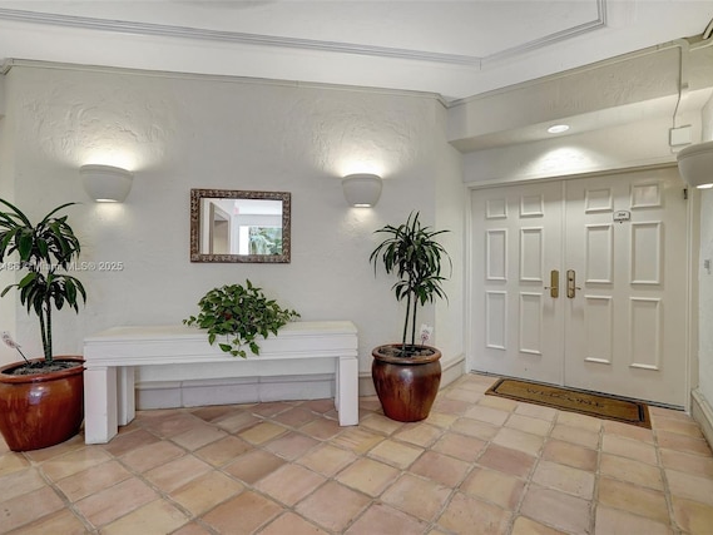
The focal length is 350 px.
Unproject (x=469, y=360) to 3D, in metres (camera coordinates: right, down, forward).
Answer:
(1.17, 0.96, 3.62)

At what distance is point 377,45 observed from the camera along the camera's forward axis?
247 cm

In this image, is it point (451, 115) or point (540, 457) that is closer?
point (540, 457)

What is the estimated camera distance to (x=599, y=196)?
9.79ft

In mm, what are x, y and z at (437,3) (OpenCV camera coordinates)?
(487, -1575, 2084)

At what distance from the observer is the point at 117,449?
221 cm

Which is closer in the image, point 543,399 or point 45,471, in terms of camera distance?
point 45,471

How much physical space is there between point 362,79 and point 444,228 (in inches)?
56.8

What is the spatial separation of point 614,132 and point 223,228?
3277 mm

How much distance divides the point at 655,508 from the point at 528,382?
66.0 inches

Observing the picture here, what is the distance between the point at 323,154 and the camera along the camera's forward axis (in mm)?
2996

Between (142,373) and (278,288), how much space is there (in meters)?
1.22

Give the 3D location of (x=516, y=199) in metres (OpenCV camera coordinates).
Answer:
(1.56, -0.66, 3.37)

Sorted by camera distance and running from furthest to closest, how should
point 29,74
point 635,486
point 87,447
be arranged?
1. point 29,74
2. point 87,447
3. point 635,486

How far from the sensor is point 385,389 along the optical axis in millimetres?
2543

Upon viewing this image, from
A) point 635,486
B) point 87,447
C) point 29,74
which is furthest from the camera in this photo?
point 29,74

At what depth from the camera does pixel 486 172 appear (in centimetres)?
342

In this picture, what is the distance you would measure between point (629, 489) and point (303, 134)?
315 centimetres

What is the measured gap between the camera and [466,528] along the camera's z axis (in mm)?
1527

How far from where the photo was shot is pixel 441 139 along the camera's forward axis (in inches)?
125

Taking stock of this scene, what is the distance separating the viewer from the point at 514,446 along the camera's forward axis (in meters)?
2.20

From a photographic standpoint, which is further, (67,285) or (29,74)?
(29,74)

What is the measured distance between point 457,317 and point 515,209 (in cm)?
119
